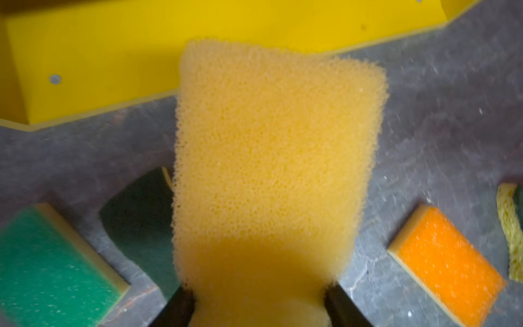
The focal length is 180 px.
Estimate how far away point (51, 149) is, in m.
0.186
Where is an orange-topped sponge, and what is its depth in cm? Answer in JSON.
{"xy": [449, 268], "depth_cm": 20.0}
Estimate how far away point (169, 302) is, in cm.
6.6
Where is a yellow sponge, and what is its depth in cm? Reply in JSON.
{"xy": [278, 115], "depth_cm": 6.3}
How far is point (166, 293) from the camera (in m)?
0.165
